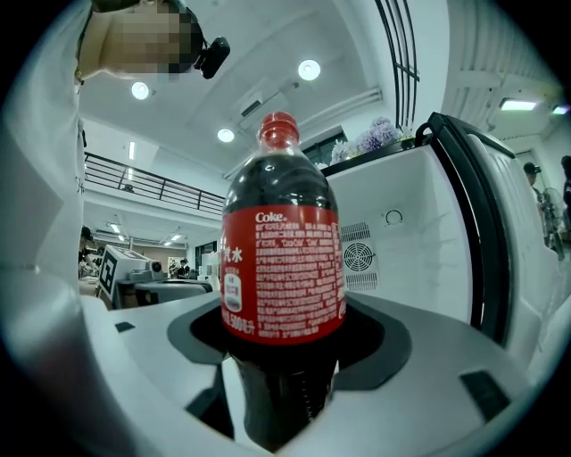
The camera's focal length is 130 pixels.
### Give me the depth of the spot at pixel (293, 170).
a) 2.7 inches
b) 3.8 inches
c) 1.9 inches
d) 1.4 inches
a

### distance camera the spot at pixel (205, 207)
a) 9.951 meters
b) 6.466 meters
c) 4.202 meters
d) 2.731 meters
c

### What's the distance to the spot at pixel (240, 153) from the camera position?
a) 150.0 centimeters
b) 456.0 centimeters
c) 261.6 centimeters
b

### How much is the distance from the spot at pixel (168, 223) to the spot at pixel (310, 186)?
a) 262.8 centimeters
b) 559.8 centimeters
b

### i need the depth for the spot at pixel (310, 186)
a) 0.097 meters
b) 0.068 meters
b

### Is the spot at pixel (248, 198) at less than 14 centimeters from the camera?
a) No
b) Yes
b

